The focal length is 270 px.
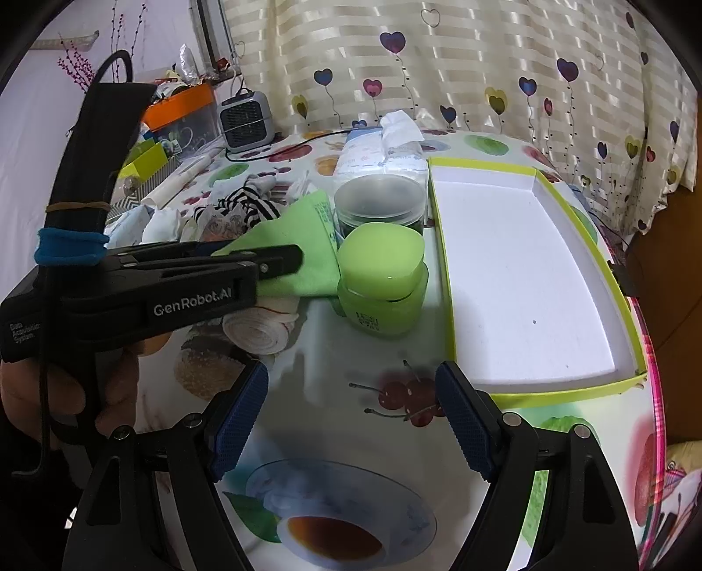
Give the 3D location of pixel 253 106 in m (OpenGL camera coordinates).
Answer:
(-0.200, 0.396, -0.440)

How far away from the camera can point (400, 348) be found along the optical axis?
0.576ft

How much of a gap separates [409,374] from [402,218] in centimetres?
10.1

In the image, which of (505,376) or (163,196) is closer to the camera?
(505,376)

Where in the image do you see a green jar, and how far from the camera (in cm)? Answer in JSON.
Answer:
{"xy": [383, 281], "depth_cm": 13.8}

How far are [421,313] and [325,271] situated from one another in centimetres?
7.5

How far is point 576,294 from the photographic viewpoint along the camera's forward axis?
0.172m

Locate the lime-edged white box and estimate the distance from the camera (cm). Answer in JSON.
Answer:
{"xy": [527, 272], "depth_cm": 19.6}

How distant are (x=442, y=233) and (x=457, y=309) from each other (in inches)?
2.27

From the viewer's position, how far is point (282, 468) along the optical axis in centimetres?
13.2

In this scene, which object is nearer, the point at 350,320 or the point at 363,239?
the point at 363,239

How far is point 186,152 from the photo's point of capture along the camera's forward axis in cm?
63.1

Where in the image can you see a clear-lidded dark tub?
[381, 202]

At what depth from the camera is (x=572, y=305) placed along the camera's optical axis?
0.167 m

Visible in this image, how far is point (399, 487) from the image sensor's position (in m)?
0.118

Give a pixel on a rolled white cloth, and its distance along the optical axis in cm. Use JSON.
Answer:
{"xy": [259, 330], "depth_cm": 15.8}

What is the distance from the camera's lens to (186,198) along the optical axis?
0.402 m

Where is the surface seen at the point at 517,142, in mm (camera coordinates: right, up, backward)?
(333, 300, -393)

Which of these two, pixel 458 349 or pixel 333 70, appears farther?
pixel 333 70

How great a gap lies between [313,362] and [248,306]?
0.280ft

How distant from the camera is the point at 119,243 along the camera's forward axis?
262mm
